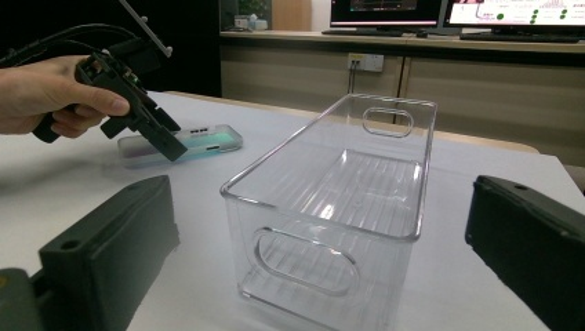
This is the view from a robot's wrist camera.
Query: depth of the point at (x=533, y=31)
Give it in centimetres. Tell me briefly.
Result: Seen from the camera, the point at (x=533, y=31) lies at a depth of 137.2 centimetres.
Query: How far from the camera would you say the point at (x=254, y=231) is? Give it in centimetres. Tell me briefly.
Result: Looking through the camera, the point at (x=254, y=231) is about 15.5 centimetres away.
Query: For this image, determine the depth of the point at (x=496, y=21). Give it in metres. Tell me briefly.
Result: Along the camera's viewing axis, the point at (x=496, y=21) is 1.422 metres out.
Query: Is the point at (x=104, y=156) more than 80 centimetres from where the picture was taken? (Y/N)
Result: N.
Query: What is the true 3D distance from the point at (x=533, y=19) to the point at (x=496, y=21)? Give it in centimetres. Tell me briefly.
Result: Taking depth into account, the point at (x=533, y=19) and the point at (x=496, y=21) are 14.2 centimetres apart.
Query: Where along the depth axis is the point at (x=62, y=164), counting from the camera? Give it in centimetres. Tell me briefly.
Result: Relative to the camera, the point at (x=62, y=164) sits at a depth of 35.0 centimetres.
